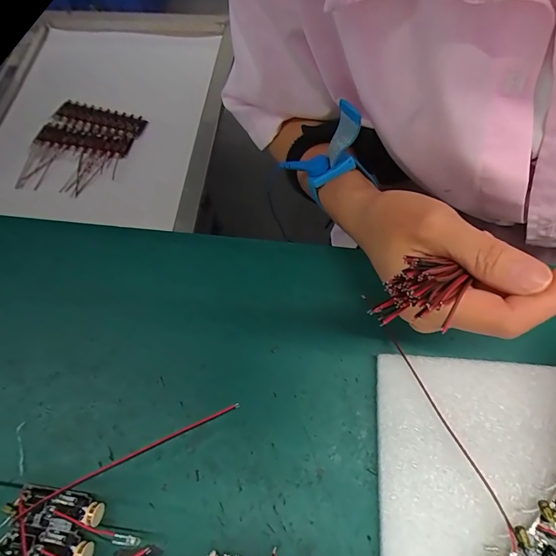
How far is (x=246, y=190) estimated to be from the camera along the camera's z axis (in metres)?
0.752

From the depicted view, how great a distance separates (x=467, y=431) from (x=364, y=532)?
6.9 centimetres

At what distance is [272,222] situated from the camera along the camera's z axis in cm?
82.2

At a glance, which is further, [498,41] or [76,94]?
[76,94]

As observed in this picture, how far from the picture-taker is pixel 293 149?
303mm

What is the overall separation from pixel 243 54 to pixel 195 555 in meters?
0.334

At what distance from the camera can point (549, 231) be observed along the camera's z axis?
225 mm

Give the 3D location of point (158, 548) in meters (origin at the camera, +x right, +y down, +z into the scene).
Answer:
(-0.056, 0.127, 0.173)

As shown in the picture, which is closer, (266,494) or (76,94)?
(266,494)

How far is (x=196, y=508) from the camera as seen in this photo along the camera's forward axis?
17.9cm

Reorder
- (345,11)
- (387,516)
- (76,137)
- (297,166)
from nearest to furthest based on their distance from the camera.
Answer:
(387,516)
(345,11)
(297,166)
(76,137)

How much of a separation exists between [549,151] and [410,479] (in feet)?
0.620

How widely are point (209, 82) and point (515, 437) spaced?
0.685 m

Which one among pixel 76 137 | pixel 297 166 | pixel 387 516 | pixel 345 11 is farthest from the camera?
pixel 76 137

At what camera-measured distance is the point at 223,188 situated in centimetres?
68.3

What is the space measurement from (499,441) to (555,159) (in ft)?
0.500

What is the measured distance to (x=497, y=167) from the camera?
20.6 centimetres

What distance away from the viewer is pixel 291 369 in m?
0.204

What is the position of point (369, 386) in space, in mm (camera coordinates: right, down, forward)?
(49, 59, 199)

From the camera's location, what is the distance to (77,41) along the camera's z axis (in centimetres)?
75.2

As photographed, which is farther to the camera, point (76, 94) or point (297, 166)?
point (76, 94)

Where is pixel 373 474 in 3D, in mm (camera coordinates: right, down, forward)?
(47, 98, 182)

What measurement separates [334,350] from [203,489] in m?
0.098
